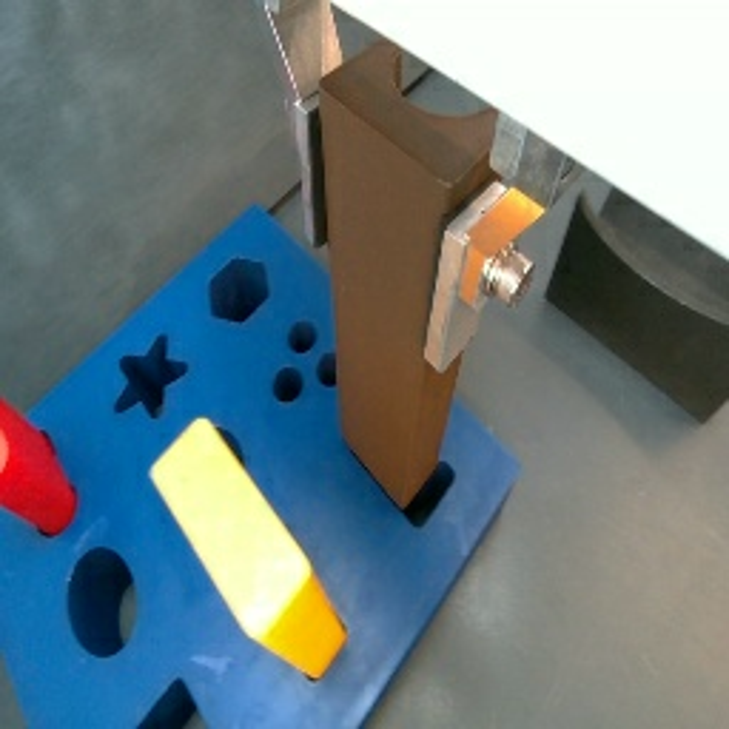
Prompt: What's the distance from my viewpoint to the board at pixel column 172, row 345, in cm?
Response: around 28.1 cm

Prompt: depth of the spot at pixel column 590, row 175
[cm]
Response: around 38.4 cm

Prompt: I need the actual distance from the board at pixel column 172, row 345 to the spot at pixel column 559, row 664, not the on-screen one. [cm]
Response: around 26.4 cm

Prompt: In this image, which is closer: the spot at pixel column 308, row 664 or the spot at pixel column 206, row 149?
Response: the spot at pixel column 308, row 664

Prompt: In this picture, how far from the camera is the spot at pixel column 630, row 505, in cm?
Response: around 26.9 cm

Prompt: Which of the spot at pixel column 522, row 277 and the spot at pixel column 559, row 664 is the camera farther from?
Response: the spot at pixel column 559, row 664

